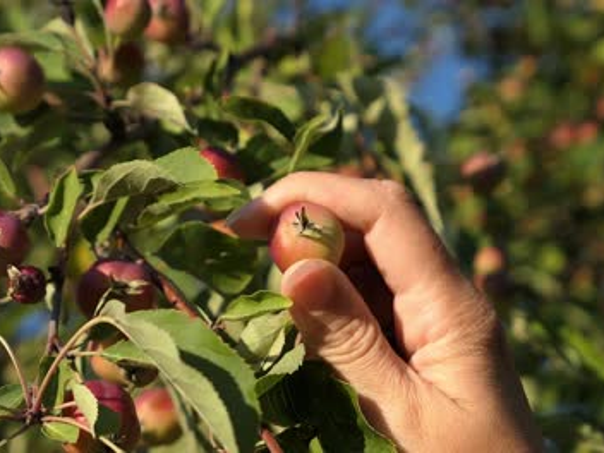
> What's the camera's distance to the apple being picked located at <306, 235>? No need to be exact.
~0.50 metres
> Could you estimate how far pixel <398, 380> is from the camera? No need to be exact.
~0.50 metres
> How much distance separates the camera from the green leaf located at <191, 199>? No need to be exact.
~0.53 metres
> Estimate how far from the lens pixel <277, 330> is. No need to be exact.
~0.50 metres
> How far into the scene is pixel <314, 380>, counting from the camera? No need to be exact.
~0.50 metres
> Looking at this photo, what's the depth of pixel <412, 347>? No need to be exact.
~0.52 metres
